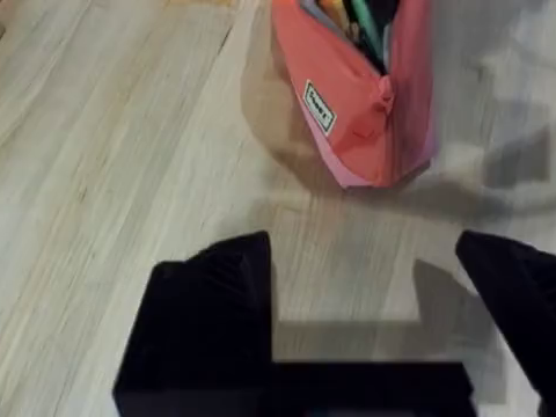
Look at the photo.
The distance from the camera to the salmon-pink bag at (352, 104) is 257 millimeters.
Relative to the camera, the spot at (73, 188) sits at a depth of 326 millimeters.
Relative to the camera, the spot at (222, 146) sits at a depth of 330 millimeters.
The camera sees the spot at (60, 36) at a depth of 378 millimeters.
